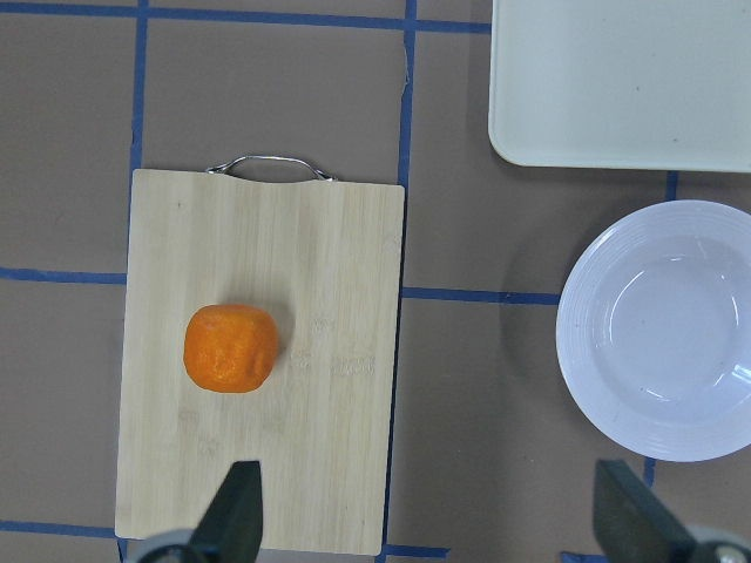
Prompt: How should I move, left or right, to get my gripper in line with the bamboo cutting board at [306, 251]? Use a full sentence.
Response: For alignment with the bamboo cutting board at [306, 251], the direction of travel is left.

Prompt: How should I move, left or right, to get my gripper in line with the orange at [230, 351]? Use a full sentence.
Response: For alignment with the orange at [230, 351], the direction of travel is left.

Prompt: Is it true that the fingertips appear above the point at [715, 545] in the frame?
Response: Yes.

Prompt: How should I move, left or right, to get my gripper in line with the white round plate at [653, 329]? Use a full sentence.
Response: For alignment with the white round plate at [653, 329], the direction of travel is right.

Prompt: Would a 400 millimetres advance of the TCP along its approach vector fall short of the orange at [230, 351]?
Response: No.

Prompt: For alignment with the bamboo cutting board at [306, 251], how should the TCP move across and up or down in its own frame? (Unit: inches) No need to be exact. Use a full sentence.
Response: The in-plane displacement from the gripper axis to the bamboo cutting board at [306, 251] amounts to 3 inches to the left and 2 inches up.

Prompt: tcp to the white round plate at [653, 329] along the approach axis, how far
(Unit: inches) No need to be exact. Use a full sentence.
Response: Along the tool axis, the white round plate at [653, 329] sits beyond the tool tip by 13 inches.

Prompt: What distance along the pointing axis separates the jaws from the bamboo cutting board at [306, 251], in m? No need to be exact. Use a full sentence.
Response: Along where the gripper points, the separation between its tips and the bamboo cutting board at [306, 251] is 0.33 metres.

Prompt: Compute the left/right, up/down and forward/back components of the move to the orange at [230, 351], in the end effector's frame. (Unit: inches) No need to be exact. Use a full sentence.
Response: In the gripper frame, the offset from the fingertips to the orange at [230, 351] is 5 inches to the left, 1 inch down and 10 inches forward.

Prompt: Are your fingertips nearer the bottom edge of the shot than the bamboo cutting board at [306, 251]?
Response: Yes.

